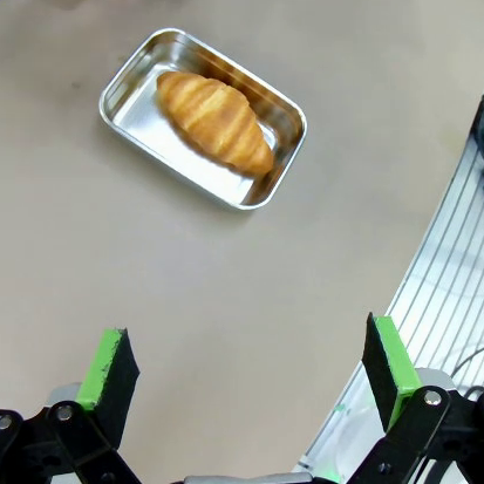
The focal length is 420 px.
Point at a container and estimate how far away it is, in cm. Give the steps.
Pixel: (129, 109)
Opposite edges: (123, 66), (287, 171)
Size in pixels = sqrt((287 - 123)**2 + (171 - 66)**2) = 195 px
Real size ~ 20.1 cm
Distance from the camera = focal length * real size / size in pixels = 420 * 20.1 / 195 = 43.3 cm
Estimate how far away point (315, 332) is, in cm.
44.6
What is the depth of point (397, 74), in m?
0.55
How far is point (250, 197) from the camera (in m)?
0.45
